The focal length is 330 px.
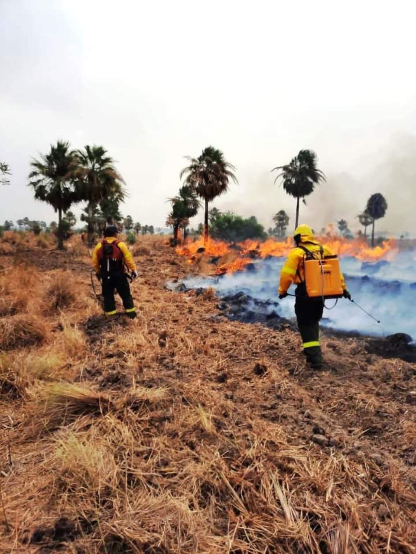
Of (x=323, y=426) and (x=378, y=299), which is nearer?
(x=323, y=426)

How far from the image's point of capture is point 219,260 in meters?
15.7

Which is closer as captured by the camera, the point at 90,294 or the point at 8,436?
the point at 8,436

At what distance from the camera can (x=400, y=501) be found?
6.30 ft

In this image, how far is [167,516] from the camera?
1.76m

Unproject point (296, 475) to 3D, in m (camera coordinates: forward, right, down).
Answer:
(2.09, 0.57, 1.27)

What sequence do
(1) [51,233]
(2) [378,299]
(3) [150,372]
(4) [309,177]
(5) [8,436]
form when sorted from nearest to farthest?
(5) [8,436] → (3) [150,372] → (2) [378,299] → (4) [309,177] → (1) [51,233]

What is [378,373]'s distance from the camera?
3764 mm

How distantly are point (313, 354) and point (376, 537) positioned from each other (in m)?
2.34

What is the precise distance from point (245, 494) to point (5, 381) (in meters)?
2.64

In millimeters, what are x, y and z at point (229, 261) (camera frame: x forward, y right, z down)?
(15047, 1013, -712)

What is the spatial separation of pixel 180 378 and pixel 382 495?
6.83 feet

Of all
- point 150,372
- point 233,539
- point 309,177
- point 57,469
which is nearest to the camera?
point 233,539

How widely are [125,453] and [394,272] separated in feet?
42.8

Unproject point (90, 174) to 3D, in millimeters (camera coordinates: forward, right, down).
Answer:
(20875, -7556, -6610)

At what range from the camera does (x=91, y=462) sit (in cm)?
207

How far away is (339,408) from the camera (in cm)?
303

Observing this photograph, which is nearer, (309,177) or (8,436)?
(8,436)

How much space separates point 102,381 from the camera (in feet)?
11.1

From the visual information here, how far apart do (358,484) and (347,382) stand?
63.2 inches

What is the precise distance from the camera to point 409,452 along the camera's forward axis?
2365 millimetres

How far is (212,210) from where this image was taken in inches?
1791

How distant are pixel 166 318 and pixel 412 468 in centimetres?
445
